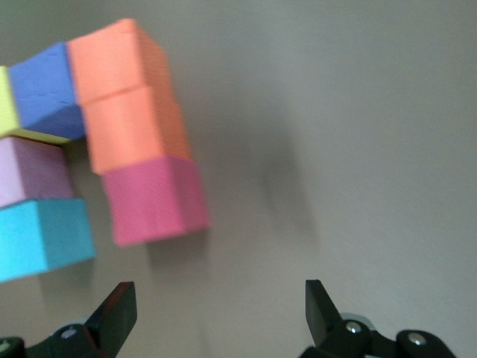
From the fingertips, how far forward (along the gripper axis) is the orange block seen at 135,127 in mm? Tell me briefly.
Answer: I'd say 75 mm.
I need to point straight at the deep pink block seen at 156,197. How much left/right, how much up/down in mm? Use a full sentence.
Answer: Move 52 mm left and 40 mm up to align with the deep pink block seen at 156,197.
Vertical offset of the orange block seen at 135,127 w.r.t. gripper axis, tool frame. In mm, please. Tell me briefly.
Answer: A correction of 94 mm up.
What's the depth to the deep pink block seen at 156,197 in mm? Tell me briefly.
Answer: It's roughly 218 mm from the lens.
What's the horizontal offset of the yellow block seen at 10,128 from the tool tip in this view in mm? Tell me briefly.
Answer: Close to 192 mm left.
Find the left/right offset of the orange block seen at 135,127 relative to the tips of the gripper. In mm, please. Tell me briefly.
Answer: Looks like 71 mm left.
